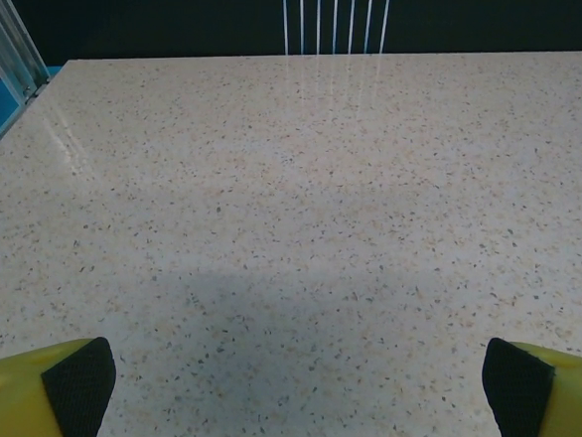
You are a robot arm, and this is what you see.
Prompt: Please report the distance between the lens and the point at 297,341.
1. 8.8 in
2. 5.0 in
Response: 1.

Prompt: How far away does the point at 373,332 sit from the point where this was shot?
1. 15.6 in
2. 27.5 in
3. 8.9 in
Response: 3.

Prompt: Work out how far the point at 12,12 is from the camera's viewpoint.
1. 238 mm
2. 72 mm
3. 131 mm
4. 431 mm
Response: 4.

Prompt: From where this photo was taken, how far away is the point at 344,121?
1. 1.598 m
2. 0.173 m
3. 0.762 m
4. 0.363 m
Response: 4.

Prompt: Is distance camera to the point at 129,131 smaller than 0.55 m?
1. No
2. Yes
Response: 2.

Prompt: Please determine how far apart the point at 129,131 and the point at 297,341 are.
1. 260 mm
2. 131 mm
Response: 1.

